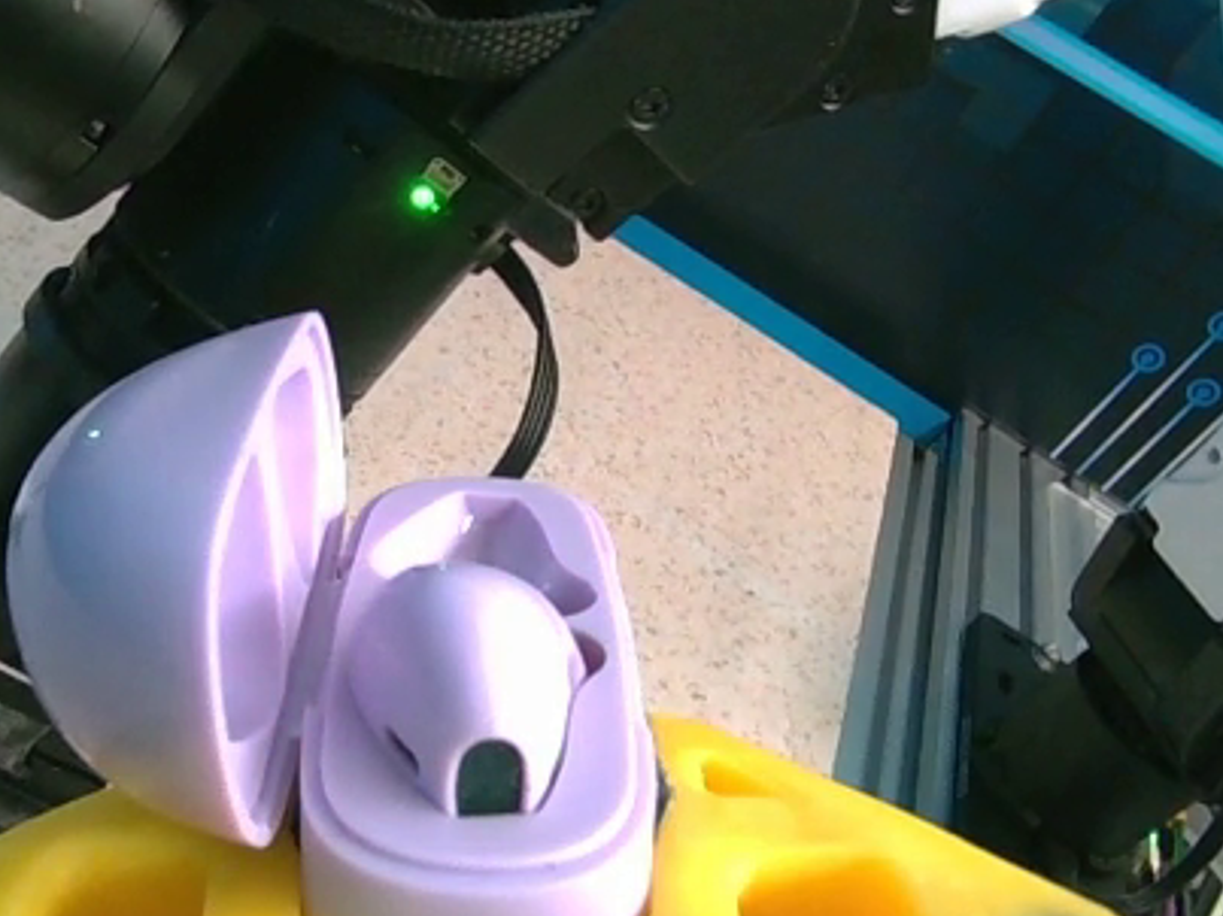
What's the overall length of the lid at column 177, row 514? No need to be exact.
3 cm
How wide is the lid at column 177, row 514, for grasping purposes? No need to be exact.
2 cm
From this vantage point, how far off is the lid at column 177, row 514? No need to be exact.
7 cm
